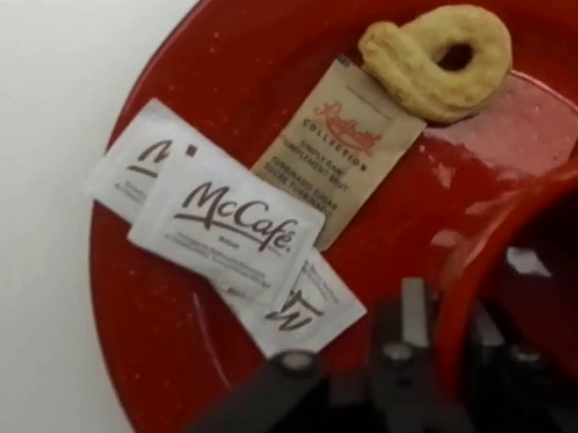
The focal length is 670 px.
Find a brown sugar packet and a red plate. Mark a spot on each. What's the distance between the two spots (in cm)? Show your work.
Brown sugar packet: pixel (349, 143), depth ≈ 26.2 cm
Red plate: pixel (232, 25), depth ≈ 24.6 cm
Difference in the image plane ≈ 6.0 cm
Depth difference = 26.2 − 24.6 = 1.6 cm
Straight-line distance = √(difference in the image plane² + depth difference²) = √(6.0² + 1.6²) = 6.2 cm
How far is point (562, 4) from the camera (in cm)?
24.5
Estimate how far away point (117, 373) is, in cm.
25.7
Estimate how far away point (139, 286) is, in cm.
25.8
